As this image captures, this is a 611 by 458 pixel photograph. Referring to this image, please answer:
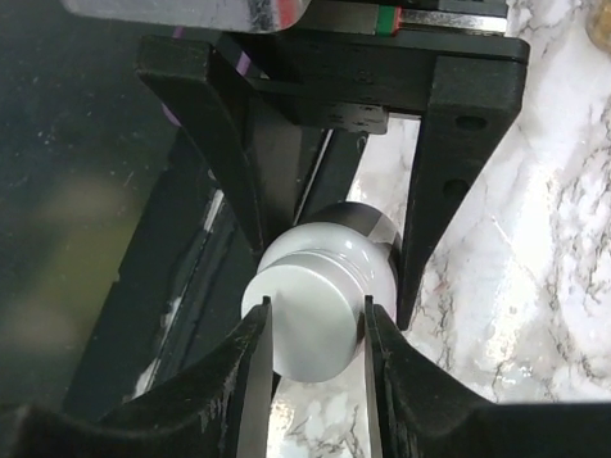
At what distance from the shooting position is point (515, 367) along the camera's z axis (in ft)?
1.117

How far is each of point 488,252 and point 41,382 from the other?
36.7 cm

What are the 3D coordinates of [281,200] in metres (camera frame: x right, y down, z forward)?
(-0.009, -0.011, 0.200)

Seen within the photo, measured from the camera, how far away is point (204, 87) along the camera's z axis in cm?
13.1

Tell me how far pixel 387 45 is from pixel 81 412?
0.387 meters

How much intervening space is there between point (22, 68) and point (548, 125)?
48.1 cm

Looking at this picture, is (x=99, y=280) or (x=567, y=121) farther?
(x=99, y=280)

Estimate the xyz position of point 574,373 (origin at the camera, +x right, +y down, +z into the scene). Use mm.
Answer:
(186, 100, 331)

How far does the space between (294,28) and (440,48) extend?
0.035 m

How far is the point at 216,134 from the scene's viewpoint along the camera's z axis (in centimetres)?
15.4

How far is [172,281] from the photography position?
0.412 metres

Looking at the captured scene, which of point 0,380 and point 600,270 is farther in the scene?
point 0,380

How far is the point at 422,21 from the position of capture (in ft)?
0.395

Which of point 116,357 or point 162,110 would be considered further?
point 162,110

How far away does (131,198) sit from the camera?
441mm

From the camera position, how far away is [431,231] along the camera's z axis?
165 mm

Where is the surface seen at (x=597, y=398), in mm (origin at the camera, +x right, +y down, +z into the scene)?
(199, 115, 324)

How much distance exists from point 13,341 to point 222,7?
43.6 centimetres

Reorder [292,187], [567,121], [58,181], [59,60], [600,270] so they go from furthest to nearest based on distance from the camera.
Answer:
1. [59,60]
2. [58,181]
3. [567,121]
4. [600,270]
5. [292,187]

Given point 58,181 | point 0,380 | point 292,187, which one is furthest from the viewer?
point 58,181

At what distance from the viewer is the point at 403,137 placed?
1.331 feet

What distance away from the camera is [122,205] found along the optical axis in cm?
44.1

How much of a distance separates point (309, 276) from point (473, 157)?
56 mm
